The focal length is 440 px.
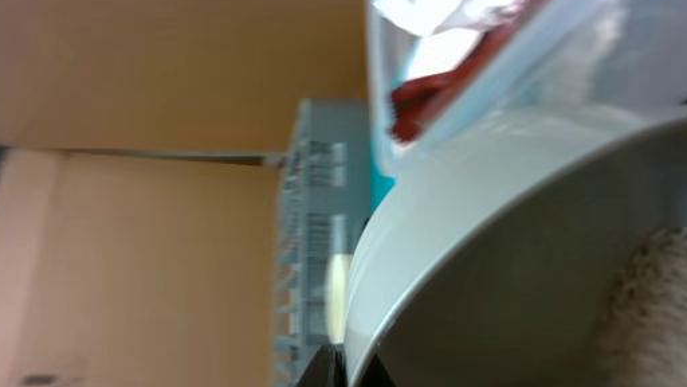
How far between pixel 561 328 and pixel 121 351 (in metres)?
1.114

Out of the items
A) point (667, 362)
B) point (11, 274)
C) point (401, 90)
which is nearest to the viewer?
point (667, 362)

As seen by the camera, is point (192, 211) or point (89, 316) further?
point (192, 211)

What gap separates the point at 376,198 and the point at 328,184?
6.3cm

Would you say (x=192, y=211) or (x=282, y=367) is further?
(x=192, y=211)

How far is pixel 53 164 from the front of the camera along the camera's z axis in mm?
1121

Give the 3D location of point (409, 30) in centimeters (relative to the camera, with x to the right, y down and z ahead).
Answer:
(3.5, -8.5, 23.0)

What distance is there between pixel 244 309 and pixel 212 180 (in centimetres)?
36.2

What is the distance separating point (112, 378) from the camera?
3.280ft

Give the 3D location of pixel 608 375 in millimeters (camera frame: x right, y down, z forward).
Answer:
(86, 59, 138)

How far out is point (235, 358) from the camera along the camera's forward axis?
1.074m

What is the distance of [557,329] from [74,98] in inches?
34.24

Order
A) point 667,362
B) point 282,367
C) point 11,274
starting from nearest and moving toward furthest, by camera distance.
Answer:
1. point 667,362
2. point 282,367
3. point 11,274

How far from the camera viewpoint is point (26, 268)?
1032 millimetres

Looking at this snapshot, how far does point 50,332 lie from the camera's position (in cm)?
100.1

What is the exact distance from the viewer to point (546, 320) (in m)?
0.145

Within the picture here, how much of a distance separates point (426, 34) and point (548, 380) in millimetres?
164

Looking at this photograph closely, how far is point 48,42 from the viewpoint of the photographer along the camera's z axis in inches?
24.52

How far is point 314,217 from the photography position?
1.749 feet

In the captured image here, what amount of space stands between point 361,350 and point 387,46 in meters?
0.189

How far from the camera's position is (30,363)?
0.972 metres

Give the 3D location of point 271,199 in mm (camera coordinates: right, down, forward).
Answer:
(-201, 18, 1226)
